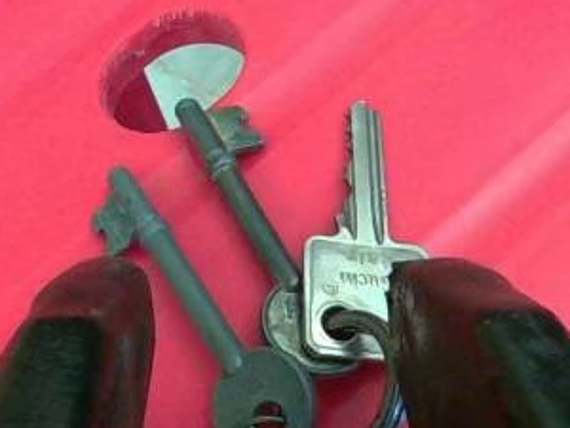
i need the depth for the spot at pixel (164,309)
(Unit: inches) Just the number. -> 5.4
How far is the spot at pixel (529,42) beyond the keys seen at (278,307) as seen from the camera? (Unit: inches) Just the number. -> 1.0
Find the depth of the spot at pixel (219,65). (Unit: inches) Just the number. -> 6.5
How far off is the spot at pixel (194,12) from whoever took this picture? (Unit: inches) Just the number. -> 6.8
